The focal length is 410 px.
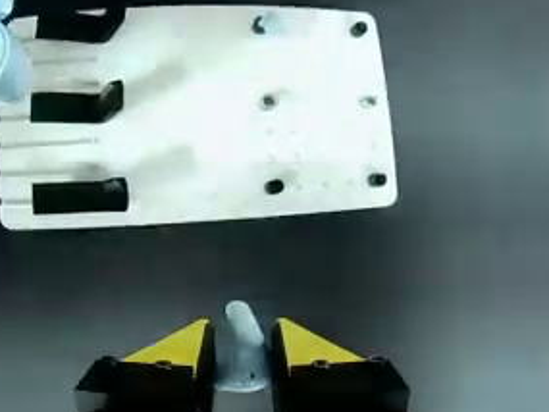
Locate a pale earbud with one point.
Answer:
[241, 320]

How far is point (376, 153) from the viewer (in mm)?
307

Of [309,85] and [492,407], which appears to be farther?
[492,407]

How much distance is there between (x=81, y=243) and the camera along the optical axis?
0.263 m

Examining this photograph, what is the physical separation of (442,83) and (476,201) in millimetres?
110

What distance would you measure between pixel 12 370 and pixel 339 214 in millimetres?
283

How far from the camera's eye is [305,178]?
0.293 meters

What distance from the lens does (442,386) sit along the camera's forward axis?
32.9 centimetres

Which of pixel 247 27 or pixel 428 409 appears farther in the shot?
pixel 428 409

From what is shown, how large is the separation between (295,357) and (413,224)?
0.825 feet

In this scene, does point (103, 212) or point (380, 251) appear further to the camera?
point (380, 251)

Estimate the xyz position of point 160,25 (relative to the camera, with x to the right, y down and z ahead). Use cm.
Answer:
(-8.2, -13.1, 26.9)

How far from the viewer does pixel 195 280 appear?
0.282m

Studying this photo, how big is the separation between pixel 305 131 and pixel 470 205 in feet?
0.552

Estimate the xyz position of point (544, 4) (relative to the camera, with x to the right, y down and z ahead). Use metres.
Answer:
(0.338, -0.241, 0.377)

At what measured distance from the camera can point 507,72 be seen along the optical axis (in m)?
0.353

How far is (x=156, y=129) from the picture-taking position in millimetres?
269

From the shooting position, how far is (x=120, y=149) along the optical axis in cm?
26.3
